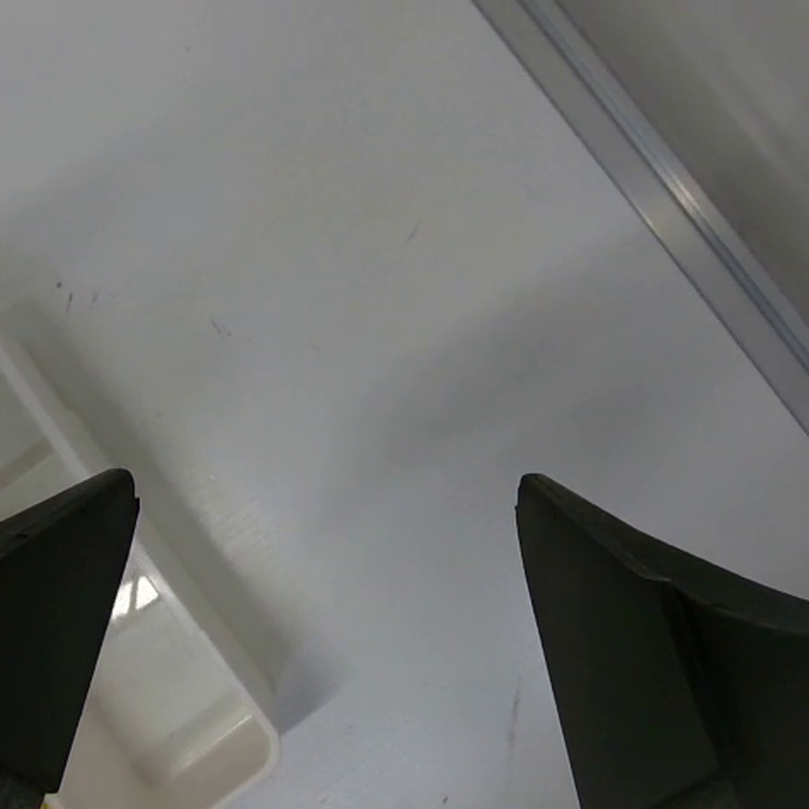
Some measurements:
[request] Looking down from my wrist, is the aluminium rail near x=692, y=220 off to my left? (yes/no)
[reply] No.
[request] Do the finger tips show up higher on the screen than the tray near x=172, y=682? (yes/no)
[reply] Yes.
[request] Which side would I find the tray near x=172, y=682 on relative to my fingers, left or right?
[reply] Should be left.
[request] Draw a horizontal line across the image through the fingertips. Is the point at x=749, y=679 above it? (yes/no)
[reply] No.
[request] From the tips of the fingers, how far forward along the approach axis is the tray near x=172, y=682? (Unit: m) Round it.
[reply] 0.03 m ahead.
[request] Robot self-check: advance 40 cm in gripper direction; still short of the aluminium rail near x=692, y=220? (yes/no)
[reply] No.
